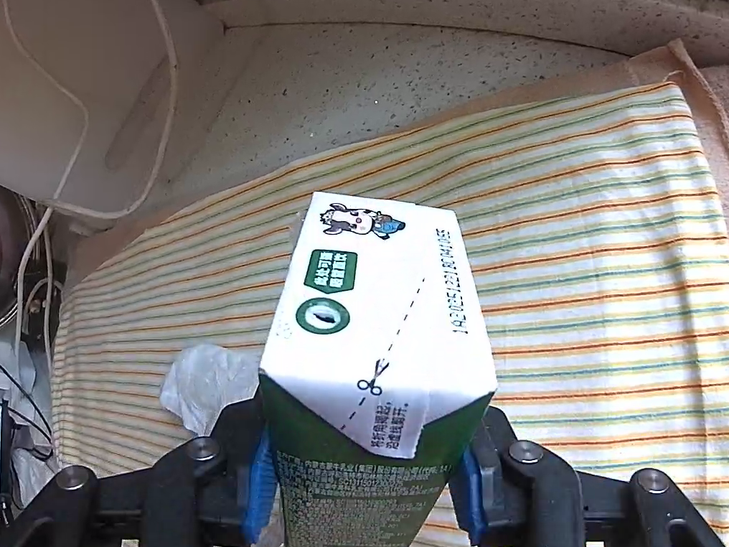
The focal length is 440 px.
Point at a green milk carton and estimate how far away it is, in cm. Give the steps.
Location: (379, 382)
Endpoints: (260, 365), (490, 397)
Size in the image = √((490 − 260)² + (397 − 365)²) = 232 px
Real size ≈ 4.0 cm
Depth = focal length × real size ÷ size in the image = 440 × 4.0 ÷ 232 = 7.6 cm
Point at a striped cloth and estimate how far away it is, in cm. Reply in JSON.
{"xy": [587, 207], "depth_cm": 16.4}
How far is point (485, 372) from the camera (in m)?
0.07
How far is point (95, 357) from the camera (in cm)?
35.9
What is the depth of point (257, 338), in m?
0.26
